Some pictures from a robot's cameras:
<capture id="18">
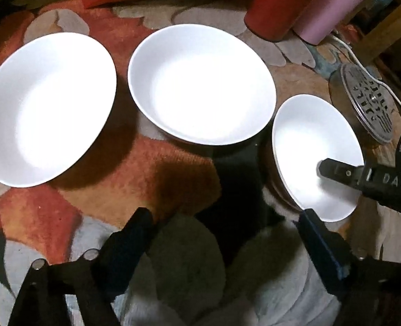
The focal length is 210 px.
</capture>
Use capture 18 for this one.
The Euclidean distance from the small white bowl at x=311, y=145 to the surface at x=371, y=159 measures 14.8 cm.
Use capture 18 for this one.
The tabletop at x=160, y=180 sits 16.0 cm from the camera.
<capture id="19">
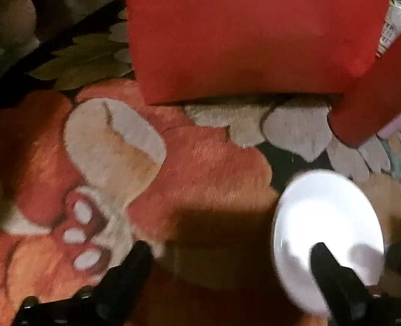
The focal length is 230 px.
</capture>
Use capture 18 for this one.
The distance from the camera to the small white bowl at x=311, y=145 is 19.0 cm.
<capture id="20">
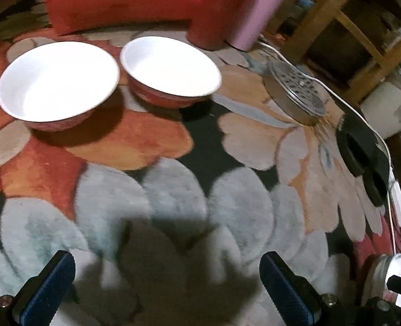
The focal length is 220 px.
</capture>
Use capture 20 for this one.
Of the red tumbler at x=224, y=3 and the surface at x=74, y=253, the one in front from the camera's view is the surface at x=74, y=253.
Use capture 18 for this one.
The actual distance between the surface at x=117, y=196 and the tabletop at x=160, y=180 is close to 3.5 cm.
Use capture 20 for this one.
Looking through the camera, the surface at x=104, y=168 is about 18.7 cm away.
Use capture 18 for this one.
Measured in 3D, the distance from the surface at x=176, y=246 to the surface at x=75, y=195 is 8.5 cm.
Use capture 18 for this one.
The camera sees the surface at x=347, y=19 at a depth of 36.1 cm.
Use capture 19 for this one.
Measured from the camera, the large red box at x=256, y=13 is 13.0 cm away.
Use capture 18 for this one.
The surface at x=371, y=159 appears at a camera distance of 23.8 cm.
